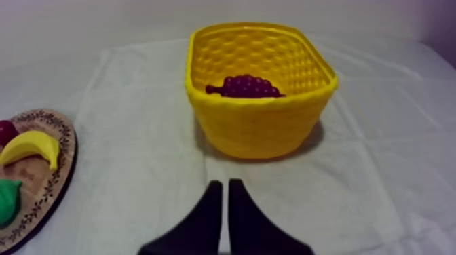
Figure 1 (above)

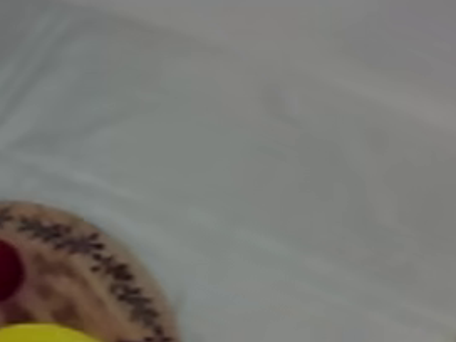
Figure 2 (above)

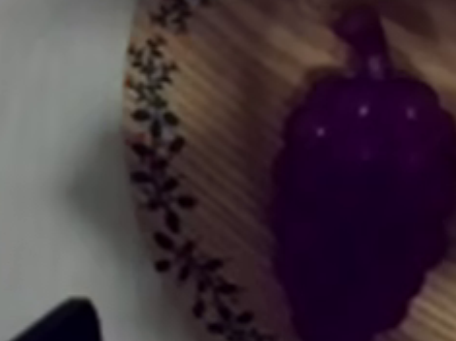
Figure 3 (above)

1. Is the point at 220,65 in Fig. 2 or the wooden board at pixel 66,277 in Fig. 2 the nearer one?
The wooden board at pixel 66,277 in Fig. 2
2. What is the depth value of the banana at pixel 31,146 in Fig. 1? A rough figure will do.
~32 centimeters
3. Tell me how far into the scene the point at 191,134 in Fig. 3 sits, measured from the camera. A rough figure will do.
~29 centimeters
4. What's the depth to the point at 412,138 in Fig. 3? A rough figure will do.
~23 centimeters
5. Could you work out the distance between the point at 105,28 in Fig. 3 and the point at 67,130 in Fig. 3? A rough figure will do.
~5 centimeters
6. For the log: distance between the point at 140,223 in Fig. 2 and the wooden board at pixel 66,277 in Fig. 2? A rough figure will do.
~8 centimeters
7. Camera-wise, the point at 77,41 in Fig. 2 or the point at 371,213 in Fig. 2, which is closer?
The point at 371,213 in Fig. 2
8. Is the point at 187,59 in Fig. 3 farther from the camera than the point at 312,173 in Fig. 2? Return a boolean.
False
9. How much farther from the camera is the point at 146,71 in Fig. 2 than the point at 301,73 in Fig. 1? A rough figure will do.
25 centimeters
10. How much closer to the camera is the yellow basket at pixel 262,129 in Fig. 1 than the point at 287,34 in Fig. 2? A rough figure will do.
35 centimeters
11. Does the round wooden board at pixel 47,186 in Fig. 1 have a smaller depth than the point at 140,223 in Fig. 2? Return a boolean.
True
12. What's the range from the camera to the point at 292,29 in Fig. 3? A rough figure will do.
~28 centimeters
